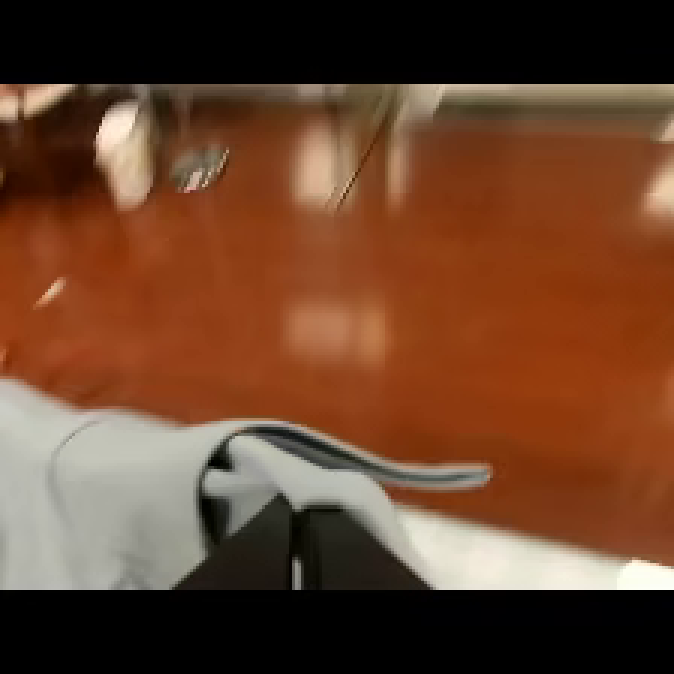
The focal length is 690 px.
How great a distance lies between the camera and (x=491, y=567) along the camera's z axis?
71.9 cm

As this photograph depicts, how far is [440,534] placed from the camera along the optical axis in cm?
75.0

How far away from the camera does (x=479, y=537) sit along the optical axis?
744 mm

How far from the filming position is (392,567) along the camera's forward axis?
0.14m

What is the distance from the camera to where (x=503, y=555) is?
0.73 m

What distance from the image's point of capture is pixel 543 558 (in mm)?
719

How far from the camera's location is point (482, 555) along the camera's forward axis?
2.390ft

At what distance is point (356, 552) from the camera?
14.9cm
